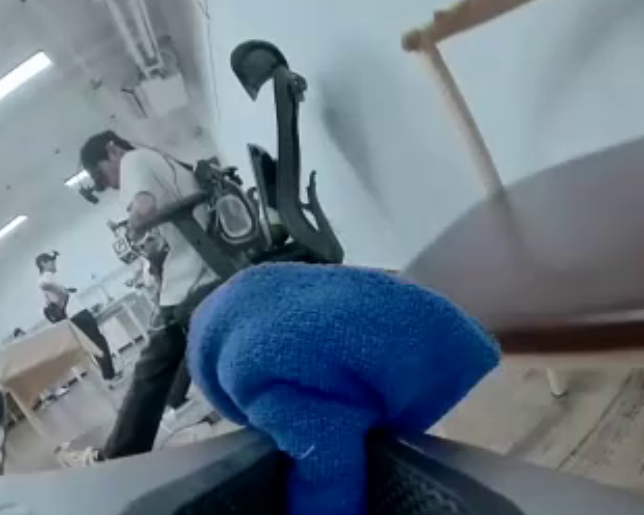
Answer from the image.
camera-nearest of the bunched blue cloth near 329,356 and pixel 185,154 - the bunched blue cloth near 329,356
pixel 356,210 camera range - 154.0 cm
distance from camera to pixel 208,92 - 328.3 cm
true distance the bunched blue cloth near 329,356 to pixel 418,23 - 81.3 cm
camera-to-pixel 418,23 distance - 62.1 cm
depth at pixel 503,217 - 30.6 cm
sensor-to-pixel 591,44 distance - 33.5 cm
